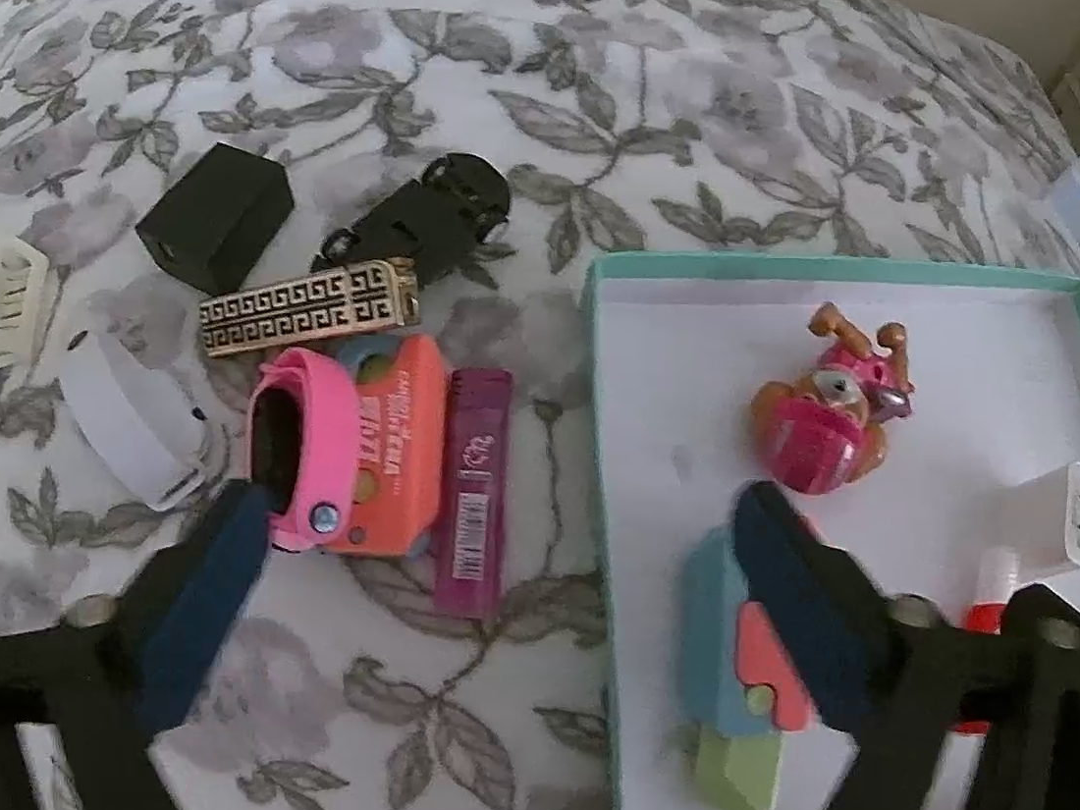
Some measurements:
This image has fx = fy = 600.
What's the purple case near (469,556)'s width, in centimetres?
1.9 centimetres.
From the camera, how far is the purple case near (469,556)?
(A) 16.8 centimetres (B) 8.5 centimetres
(A)
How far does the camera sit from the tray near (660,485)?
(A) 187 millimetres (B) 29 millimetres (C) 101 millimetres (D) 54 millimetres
(A)
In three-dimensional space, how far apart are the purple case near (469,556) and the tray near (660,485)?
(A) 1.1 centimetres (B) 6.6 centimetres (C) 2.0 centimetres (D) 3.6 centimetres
(B)
